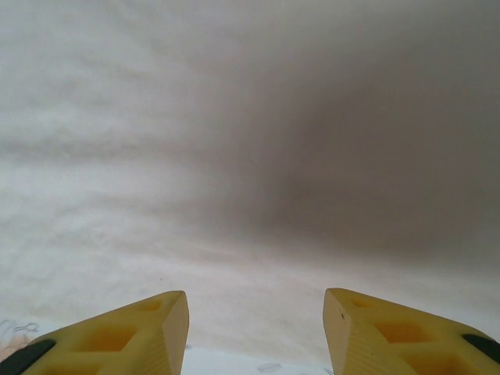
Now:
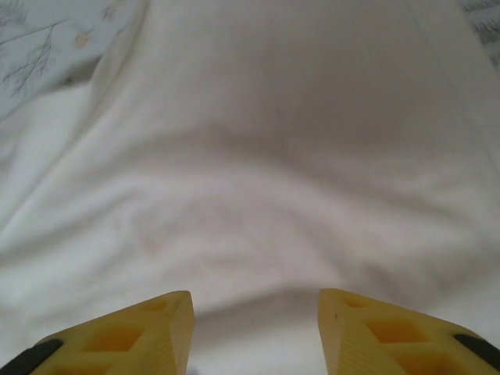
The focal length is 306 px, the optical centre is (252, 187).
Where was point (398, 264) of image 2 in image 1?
out of view
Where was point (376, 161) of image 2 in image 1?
out of view
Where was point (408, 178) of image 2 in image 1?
out of view
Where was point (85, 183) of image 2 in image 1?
out of view
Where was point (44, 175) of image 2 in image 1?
out of view
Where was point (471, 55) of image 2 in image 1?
out of view
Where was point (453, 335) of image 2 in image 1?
on the gripper
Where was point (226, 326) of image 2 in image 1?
out of view
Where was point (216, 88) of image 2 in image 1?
out of view
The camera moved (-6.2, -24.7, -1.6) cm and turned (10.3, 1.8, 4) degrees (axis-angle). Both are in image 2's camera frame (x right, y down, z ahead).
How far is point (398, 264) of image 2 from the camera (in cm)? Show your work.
Match in image 1: out of view, so can't triangulate
Depth ≈ 15.5 cm
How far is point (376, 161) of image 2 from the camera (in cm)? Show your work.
Match in image 1: out of view, so can't triangulate
Depth ≈ 15.9 cm
